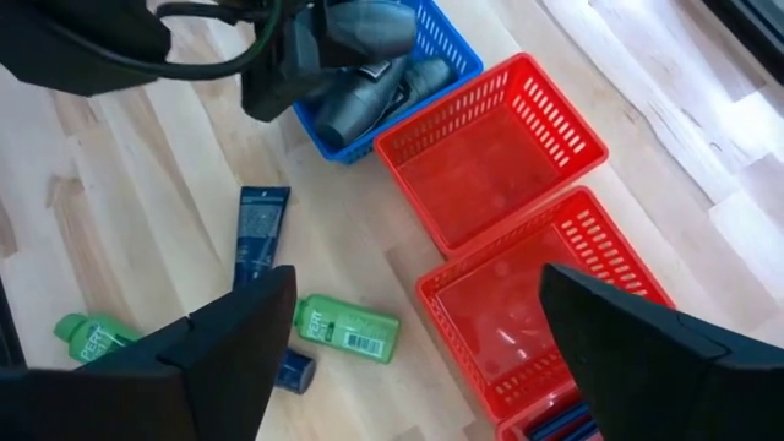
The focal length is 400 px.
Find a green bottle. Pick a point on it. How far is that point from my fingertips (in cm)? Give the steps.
Where the fingertips would meet: pixel (429, 289), depth ≈ 10.9 cm
Green bottle: pixel (346, 330), depth ≈ 31.4 cm
Ahead = object depth − fingertip depth = 31.4 − 10.9 = 20.5 cm
Right of the fingertips ≈ -4.5 cm
Down from the fingertips ≈ 6.7 cm
Distance = √(ahead² + right² + down²) = √(20.5² + (-4.5)² + 6.7²) = 22.0 cm
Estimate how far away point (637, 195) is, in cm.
35.7
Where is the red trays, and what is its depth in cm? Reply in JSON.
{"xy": [490, 147], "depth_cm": 37.1}
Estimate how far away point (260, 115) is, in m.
0.244
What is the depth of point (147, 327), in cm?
34.9
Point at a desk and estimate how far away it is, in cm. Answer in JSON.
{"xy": [136, 173], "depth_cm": 38.4}
